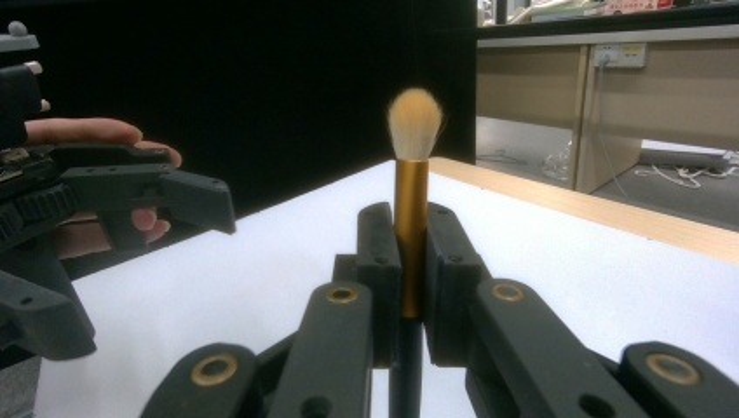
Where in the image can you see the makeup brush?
[412,204]

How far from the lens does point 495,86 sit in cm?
173.7

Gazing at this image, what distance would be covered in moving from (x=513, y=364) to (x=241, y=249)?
16.89 inches

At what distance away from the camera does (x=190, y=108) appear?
105.7 centimetres

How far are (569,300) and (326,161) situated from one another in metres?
1.150

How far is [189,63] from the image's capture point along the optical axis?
3.376ft

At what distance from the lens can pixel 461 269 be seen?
0.075m

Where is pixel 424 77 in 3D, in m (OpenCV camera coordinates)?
(0.207, -0.497, 1.431)

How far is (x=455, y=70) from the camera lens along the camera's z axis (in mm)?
1330

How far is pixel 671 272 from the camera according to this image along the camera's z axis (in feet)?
1.017

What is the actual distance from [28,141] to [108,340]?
212mm

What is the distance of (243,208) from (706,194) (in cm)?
182.0

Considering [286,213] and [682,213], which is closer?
[286,213]

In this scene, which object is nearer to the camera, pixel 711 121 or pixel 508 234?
pixel 508 234

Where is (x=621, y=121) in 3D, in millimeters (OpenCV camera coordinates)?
(932, -326, 1393)

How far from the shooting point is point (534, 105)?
162.9cm

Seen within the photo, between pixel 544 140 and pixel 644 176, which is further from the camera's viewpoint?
pixel 544 140

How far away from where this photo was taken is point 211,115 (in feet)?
3.596
